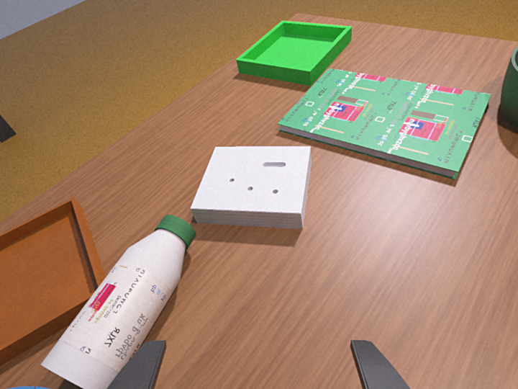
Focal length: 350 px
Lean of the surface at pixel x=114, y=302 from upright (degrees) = 71
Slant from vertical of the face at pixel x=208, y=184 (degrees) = 90
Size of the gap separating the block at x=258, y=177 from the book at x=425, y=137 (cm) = 3.0
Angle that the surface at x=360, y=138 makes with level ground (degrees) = 0
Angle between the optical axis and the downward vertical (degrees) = 44
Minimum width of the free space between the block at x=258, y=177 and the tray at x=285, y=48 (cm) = 13.8
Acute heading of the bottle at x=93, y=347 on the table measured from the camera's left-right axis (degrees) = 67
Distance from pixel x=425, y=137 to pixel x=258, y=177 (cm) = 15.9
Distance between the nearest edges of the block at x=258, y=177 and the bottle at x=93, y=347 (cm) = 2.1
